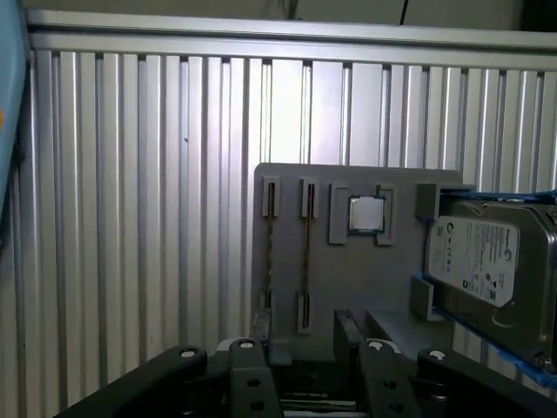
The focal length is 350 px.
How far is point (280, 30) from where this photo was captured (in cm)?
32.5

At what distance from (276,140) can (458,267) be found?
0.647ft

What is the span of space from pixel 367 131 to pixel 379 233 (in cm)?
10.1

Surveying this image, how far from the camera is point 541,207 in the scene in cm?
20.7

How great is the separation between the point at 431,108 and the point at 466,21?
0.306 ft

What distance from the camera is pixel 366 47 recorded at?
332 mm

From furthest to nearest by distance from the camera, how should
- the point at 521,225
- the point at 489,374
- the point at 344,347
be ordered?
the point at 521,225 > the point at 344,347 > the point at 489,374

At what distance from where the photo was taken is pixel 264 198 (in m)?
0.316

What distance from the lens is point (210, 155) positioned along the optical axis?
333 millimetres

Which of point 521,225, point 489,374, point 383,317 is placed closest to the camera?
point 489,374

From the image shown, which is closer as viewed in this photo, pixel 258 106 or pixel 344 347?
pixel 344 347

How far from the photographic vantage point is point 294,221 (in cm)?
33.1

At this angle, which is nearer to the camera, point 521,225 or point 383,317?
point 521,225

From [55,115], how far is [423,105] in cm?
35.8

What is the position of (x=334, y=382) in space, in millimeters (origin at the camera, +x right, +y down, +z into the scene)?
(47, 145, 291)

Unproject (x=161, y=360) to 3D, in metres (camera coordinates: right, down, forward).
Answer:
(-0.035, 0.043, 0.100)

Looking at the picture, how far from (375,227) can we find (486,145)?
0.146 meters

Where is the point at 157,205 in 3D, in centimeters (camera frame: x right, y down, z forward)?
(-11.9, -0.8, 33.5)

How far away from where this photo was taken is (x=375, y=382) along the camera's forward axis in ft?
0.291

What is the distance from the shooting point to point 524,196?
219 millimetres

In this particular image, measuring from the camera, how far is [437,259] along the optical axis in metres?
0.315

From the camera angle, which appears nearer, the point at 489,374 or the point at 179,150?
the point at 489,374

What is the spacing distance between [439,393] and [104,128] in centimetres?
33.9
